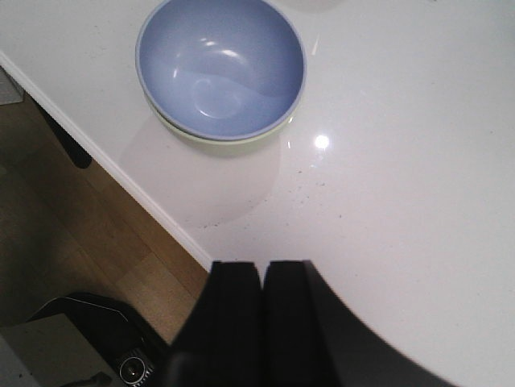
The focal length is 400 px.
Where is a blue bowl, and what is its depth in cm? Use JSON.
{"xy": [220, 64], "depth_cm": 37.1}
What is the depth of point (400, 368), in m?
0.071
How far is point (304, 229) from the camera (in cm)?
33.7
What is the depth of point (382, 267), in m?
0.327
